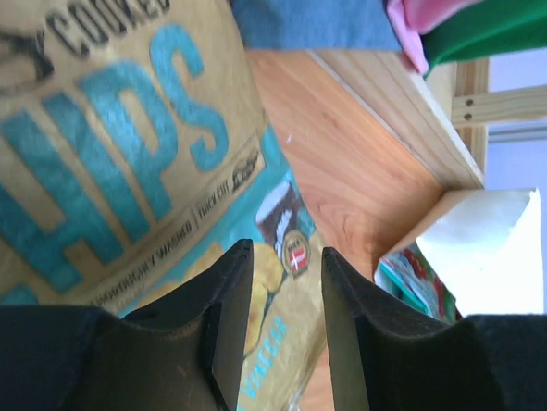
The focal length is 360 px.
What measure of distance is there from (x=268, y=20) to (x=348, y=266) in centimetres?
11.4

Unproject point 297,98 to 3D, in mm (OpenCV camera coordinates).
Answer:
(16, -71, 241)

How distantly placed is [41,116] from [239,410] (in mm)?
175

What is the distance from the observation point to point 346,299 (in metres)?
0.088

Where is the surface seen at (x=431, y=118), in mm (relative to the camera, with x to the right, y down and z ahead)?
(144, -80, 322)

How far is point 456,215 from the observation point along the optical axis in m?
0.361

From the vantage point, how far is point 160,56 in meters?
0.118

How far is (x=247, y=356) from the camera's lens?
19.9 centimetres

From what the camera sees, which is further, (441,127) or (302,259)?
(441,127)

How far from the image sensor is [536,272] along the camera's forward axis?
46.2 centimetres

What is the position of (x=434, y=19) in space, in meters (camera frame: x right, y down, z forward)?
(0.094, -0.108, 0.205)

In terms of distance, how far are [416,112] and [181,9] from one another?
25.0 cm

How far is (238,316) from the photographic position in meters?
0.108

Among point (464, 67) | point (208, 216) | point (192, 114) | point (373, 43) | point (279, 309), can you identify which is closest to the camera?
point (192, 114)

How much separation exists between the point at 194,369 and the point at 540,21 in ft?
0.927

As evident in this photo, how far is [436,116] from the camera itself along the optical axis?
0.318 metres

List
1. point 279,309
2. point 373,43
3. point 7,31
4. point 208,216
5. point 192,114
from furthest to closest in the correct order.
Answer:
point 279,309
point 373,43
point 208,216
point 192,114
point 7,31

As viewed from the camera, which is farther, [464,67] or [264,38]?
[464,67]

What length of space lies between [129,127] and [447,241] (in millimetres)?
289

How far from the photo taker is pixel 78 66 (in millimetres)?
100

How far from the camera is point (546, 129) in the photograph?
74.7 cm

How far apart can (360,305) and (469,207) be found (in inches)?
14.36

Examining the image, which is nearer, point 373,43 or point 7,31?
point 7,31
